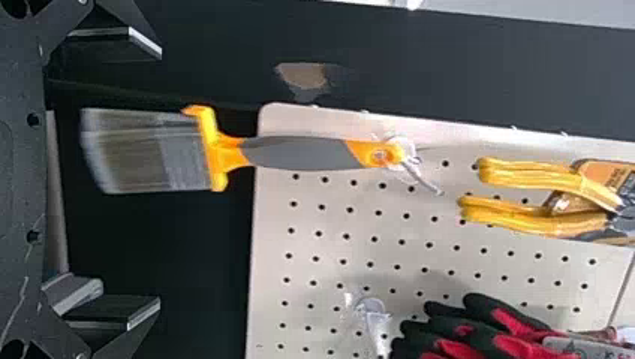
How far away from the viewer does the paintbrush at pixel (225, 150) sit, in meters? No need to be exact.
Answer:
about 0.22 m
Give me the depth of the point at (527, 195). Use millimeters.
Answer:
about 329 mm
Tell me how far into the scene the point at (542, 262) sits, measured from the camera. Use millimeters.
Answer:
about 342 mm
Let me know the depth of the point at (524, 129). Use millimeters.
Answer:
about 345 mm
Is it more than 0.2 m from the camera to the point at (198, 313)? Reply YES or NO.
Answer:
YES
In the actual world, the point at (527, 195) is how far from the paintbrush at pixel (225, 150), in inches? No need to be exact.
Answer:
about 12 in
